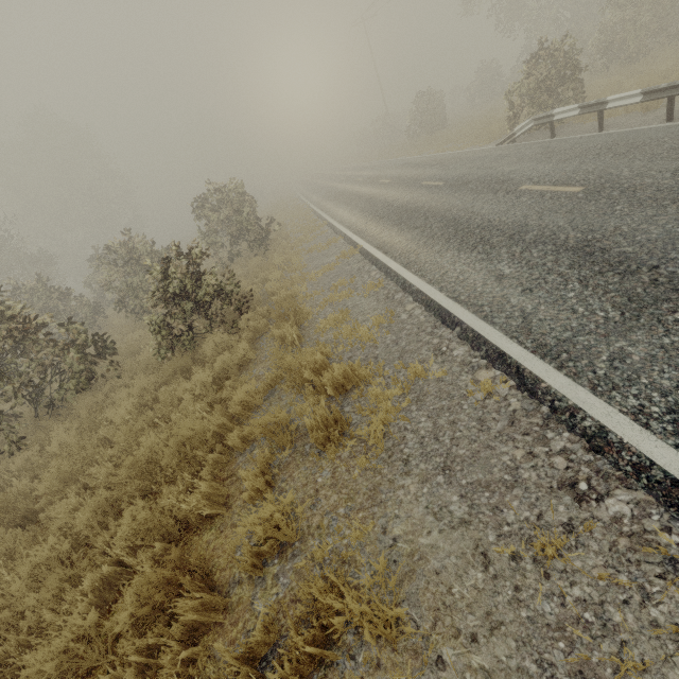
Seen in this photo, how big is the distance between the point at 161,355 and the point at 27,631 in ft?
17.3

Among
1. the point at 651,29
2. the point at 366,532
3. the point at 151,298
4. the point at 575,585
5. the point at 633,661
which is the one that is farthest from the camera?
the point at 651,29

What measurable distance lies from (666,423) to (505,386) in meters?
1.28

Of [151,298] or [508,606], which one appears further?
[151,298]

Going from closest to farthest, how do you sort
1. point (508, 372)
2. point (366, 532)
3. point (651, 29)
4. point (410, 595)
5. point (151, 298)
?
point (410, 595) → point (366, 532) → point (508, 372) → point (151, 298) → point (651, 29)

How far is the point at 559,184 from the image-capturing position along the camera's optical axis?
23.7 feet

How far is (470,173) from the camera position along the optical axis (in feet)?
37.1

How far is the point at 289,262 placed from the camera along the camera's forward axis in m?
12.6

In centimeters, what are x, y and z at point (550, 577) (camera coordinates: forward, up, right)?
(226, -159, 140)

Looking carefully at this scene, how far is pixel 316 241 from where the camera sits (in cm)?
1372

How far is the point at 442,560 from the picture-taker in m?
2.59

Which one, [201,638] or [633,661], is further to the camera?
[201,638]

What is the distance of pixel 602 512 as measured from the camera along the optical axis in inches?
95.6

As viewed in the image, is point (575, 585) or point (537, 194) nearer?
point (575, 585)

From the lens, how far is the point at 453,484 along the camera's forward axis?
10.0ft

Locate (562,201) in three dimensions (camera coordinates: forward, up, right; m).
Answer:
(6.45, 2.63, 4.24)

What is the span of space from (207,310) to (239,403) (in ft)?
11.9

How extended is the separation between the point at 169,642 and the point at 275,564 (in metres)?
1.08

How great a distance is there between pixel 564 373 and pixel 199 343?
8.12m

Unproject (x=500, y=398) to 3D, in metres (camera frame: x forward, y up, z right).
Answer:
(3.61, -0.63, 1.71)

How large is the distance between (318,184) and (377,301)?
30.8 m

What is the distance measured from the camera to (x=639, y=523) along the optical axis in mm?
2283

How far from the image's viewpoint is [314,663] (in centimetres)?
237
